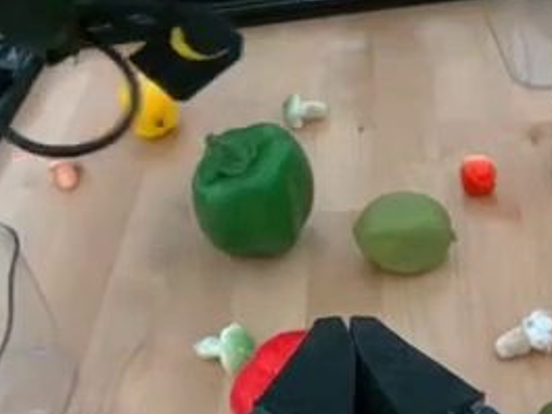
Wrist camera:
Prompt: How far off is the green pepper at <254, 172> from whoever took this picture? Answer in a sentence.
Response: The camera sees the green pepper at <254, 172> at a depth of 16.4 inches.

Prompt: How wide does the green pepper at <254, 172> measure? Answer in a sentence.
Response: The span of the green pepper at <254, 172> from edge to edge is 3.0 inches.

